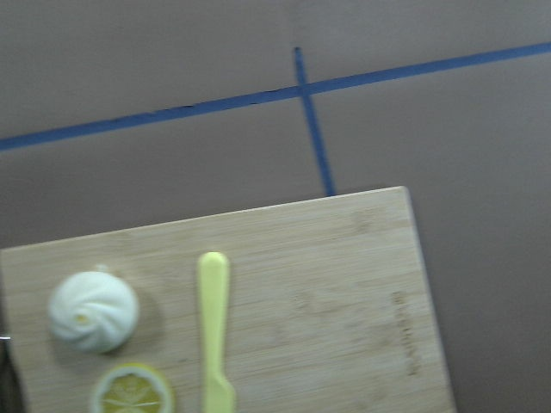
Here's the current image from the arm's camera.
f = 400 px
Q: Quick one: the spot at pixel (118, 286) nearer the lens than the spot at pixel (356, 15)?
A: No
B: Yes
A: B
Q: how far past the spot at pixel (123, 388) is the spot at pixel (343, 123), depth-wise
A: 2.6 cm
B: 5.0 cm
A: B
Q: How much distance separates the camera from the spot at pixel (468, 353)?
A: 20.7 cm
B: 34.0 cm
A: B
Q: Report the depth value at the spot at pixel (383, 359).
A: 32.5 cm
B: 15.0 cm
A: A
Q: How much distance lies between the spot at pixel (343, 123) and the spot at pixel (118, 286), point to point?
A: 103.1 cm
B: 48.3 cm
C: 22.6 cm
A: C
